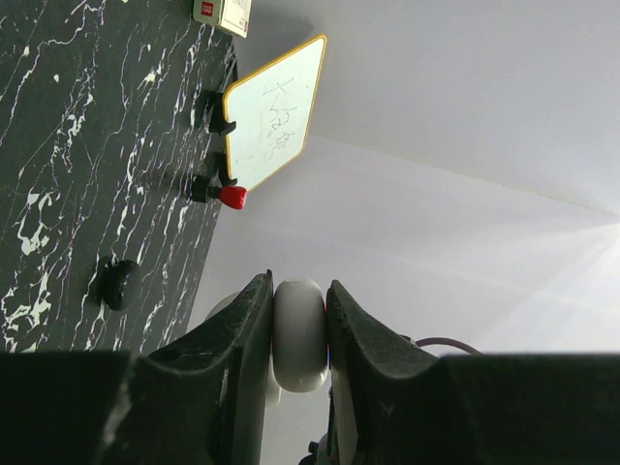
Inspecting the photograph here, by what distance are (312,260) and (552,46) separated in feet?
1.799

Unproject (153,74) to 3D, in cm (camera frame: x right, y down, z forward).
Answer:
(-13.9, -14.9, 35.0)

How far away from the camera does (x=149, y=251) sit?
0.444 metres

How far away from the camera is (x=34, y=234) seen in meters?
0.238

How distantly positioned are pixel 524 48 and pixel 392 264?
18.20 inches

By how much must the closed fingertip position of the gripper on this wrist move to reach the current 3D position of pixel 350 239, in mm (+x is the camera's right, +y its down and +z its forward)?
(107, -8, 693)

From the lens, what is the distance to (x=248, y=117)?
0.591 meters

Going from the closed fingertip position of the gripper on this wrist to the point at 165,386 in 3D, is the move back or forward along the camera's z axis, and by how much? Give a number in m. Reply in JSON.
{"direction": "back", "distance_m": 0.105}

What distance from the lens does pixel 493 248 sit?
86.5 centimetres

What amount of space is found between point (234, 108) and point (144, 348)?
358mm

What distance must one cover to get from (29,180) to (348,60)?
1.828 feet

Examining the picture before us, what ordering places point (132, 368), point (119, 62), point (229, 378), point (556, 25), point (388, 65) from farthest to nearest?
point (388, 65), point (556, 25), point (119, 62), point (229, 378), point (132, 368)

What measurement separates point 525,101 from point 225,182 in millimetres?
536

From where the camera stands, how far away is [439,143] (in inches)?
31.93

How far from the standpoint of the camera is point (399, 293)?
0.821m

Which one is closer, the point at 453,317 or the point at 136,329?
the point at 136,329

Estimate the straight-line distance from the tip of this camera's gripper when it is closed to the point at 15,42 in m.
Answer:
0.190

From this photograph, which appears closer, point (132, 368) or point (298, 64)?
point (132, 368)

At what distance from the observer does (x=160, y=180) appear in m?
0.429

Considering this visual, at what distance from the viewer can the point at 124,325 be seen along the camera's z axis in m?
0.421

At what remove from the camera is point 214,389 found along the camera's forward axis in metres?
0.055

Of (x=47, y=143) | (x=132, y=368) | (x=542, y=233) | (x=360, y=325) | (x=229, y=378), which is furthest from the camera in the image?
(x=542, y=233)

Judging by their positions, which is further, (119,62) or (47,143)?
(119,62)

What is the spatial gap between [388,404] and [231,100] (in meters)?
0.536

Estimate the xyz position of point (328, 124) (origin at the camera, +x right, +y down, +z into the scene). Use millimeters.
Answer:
(58, -244, 840)

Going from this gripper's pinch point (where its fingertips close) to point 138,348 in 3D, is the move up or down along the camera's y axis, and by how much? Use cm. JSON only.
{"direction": "down", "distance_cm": 12.6}

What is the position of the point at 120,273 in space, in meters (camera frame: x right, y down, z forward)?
(-0.168, 0.036, 0.349)
